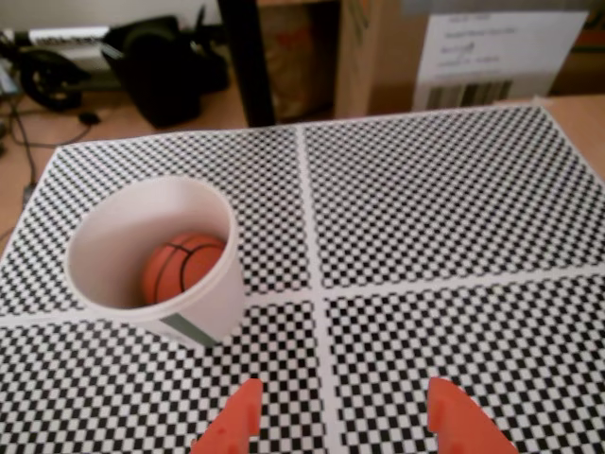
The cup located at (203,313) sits 18.2 cm from the camera.
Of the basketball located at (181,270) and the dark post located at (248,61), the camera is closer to the basketball.
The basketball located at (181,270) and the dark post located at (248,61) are 22.7 cm apart.
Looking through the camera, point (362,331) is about 24.4 cm away.
